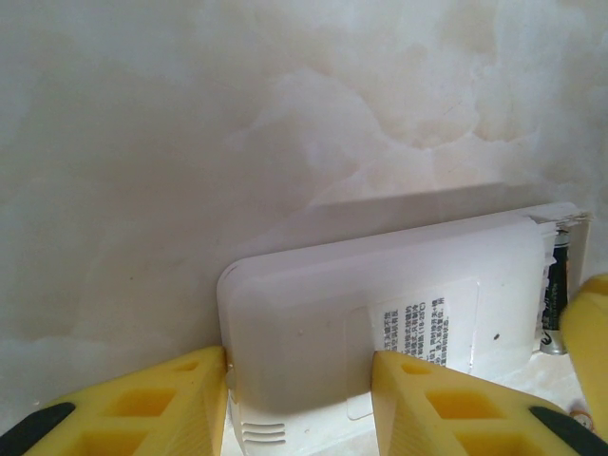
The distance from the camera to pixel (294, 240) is 9.7 cm.
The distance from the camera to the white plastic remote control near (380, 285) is 8.9 cm.
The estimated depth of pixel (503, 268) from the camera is 10.5 cm.
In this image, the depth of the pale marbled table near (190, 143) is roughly 8.2 cm.
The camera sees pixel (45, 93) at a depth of 7.0 cm.
